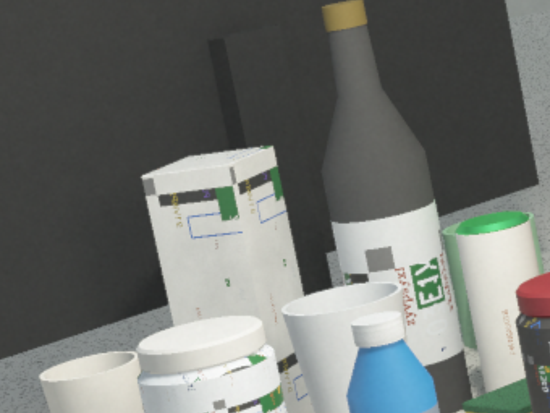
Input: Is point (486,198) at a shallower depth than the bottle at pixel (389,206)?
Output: No.
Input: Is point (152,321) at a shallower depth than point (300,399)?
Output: No.
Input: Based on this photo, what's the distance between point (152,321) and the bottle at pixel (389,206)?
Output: 0.65 metres.
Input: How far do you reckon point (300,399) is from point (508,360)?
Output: 0.17 metres.
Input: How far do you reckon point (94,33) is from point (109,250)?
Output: 0.17 metres.
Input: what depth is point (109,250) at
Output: 1.77 metres.
